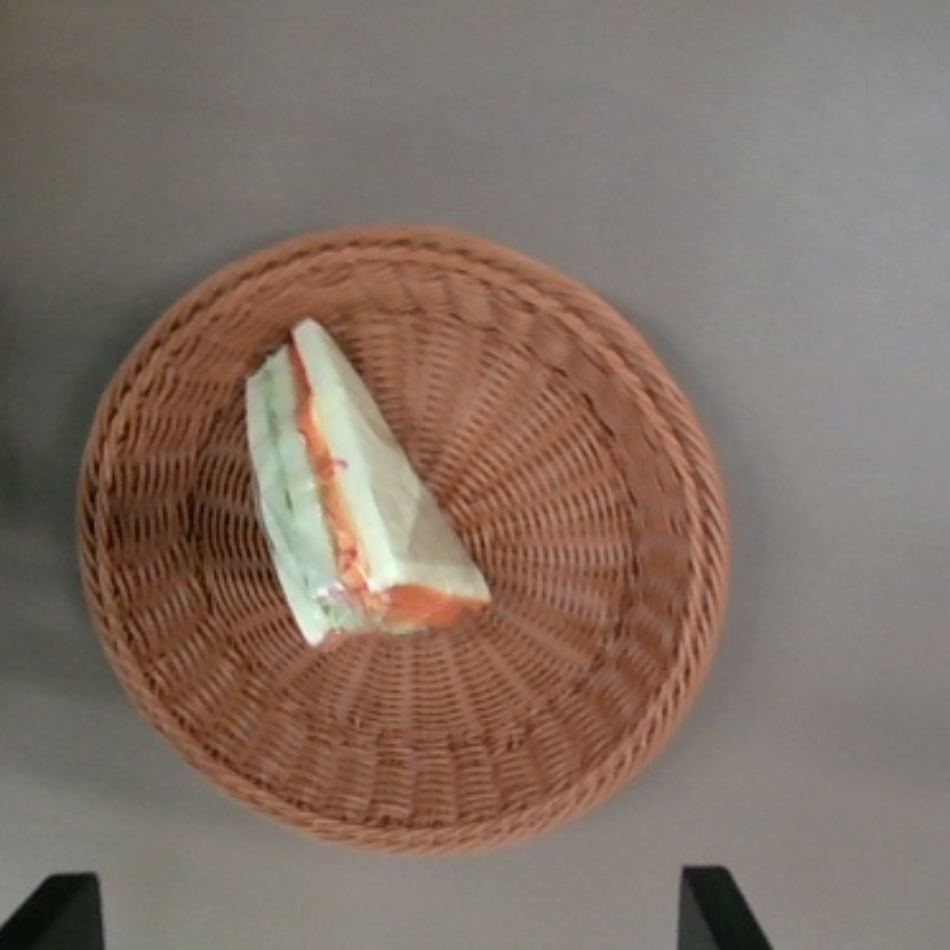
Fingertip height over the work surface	32.7 cm.
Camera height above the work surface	46.6 cm.
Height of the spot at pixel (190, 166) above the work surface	0.0 cm.
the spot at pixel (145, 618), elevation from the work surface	3.9 cm.
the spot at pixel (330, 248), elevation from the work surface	5.0 cm.
